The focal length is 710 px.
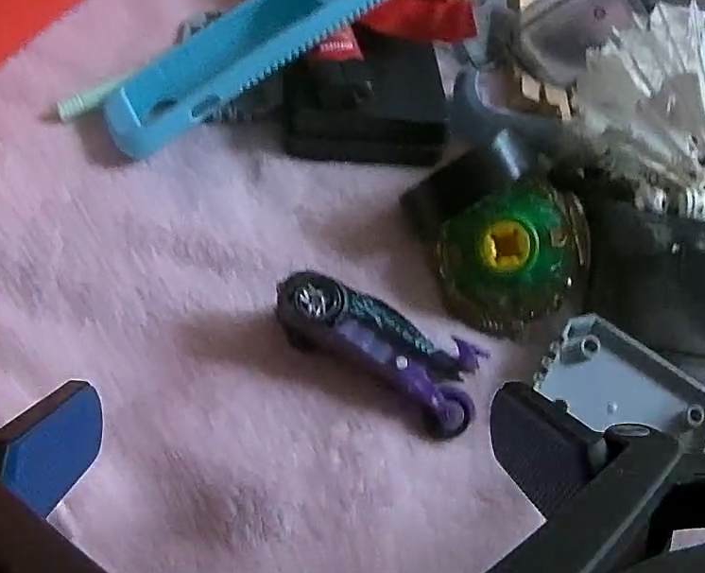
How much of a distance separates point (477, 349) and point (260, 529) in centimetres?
9.3

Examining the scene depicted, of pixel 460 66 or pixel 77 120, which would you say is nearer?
pixel 77 120

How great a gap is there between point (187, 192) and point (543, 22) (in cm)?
17.1

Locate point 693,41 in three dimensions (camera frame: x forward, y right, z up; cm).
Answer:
(21.2, 11.8, 8.1)

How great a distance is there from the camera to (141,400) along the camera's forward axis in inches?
8.22

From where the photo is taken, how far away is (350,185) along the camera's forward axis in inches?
10.44

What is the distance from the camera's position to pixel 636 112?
243mm

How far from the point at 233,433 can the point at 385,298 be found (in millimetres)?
70

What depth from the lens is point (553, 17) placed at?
0.938ft

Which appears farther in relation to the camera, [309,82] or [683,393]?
[309,82]

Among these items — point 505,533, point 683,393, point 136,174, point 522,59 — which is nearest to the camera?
point 505,533

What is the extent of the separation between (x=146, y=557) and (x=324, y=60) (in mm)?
183

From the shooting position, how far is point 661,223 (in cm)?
23.2

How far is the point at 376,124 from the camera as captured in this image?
260 mm

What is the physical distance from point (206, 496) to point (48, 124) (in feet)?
0.534

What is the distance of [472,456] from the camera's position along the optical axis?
8.46 inches

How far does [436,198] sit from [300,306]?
0.205 ft

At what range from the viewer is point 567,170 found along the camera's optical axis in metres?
0.259

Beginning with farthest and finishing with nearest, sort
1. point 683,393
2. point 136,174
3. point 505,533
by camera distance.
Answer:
point 136,174 > point 683,393 > point 505,533

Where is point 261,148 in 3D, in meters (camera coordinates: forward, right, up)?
(0.270, -0.035, 0.053)

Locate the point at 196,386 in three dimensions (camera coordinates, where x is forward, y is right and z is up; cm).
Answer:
(21.5, -4.8, -3.1)

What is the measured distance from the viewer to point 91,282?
228mm
